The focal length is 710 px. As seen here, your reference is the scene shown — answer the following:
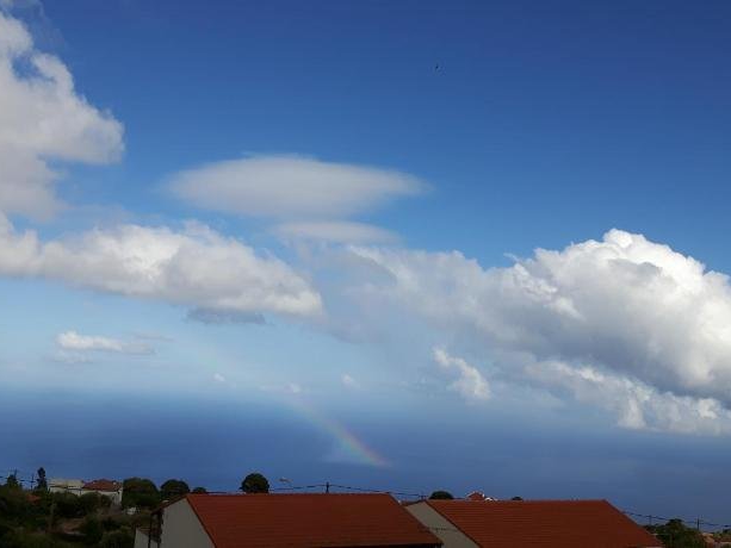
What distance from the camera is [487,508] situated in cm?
3317

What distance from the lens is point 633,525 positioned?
34.4m

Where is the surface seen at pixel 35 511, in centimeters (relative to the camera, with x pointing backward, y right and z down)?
(-5233, -2439, 1762)

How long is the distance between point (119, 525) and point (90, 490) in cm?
2262

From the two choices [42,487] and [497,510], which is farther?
[42,487]

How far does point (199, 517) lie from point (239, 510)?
5.96 ft

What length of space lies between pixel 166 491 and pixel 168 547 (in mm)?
39234

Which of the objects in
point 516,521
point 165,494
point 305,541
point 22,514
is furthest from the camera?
point 165,494

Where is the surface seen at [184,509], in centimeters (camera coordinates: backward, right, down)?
(-2903, -740, 965)

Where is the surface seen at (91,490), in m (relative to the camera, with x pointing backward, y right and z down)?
(-67.05, -25.92, 20.52)

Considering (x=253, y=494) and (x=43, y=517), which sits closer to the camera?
(x=253, y=494)

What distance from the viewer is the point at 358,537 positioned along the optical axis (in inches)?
1121

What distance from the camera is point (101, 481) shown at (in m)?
73.2

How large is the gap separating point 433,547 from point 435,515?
5.33 ft

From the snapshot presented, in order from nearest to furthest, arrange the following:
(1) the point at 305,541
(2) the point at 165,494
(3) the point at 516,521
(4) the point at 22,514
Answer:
(1) the point at 305,541
(3) the point at 516,521
(4) the point at 22,514
(2) the point at 165,494

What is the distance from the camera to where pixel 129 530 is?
43.1 meters

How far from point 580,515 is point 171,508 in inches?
751

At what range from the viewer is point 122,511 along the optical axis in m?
54.5

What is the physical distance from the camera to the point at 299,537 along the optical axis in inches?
1085

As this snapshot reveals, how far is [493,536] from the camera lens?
30257mm

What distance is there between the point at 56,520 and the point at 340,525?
1242 inches

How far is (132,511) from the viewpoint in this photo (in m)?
55.4

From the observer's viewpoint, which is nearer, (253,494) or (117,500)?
(253,494)
